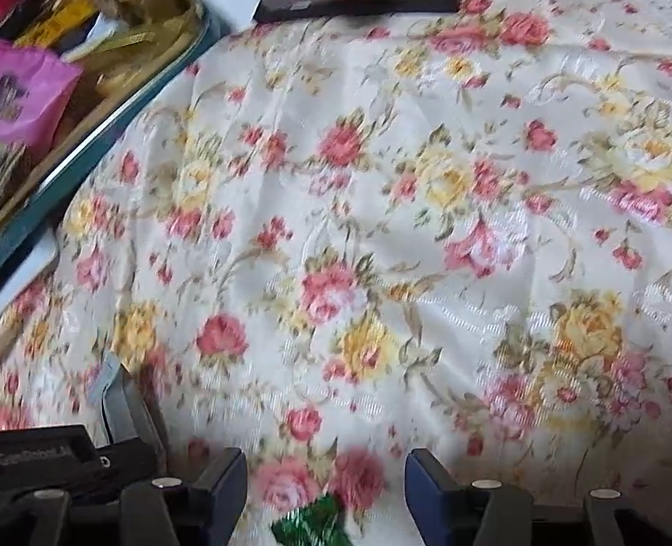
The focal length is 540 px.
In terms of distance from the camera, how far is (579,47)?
22.1 centimetres

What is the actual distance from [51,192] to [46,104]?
55 millimetres

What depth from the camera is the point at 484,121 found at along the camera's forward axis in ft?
0.755

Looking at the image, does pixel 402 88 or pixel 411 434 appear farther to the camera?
pixel 402 88

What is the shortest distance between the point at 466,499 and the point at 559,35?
221 millimetres

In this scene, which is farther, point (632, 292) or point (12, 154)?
point (12, 154)

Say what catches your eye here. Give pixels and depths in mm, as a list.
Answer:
- pink packet [22, 92]: 285 mm

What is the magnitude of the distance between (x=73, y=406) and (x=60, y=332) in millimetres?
48

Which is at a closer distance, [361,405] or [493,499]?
[493,499]

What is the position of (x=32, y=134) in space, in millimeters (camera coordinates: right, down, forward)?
(-183, -89, 286)

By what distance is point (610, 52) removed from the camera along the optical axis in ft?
0.699

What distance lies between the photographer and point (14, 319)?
30.9 cm

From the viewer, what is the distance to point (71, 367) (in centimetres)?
29.0

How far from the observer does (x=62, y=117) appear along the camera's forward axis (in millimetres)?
303

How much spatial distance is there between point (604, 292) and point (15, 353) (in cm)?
34.9

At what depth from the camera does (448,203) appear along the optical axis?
22.8 centimetres

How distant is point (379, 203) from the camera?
9.52 inches

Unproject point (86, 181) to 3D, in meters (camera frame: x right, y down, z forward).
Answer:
(-0.148, -0.058, 0.297)
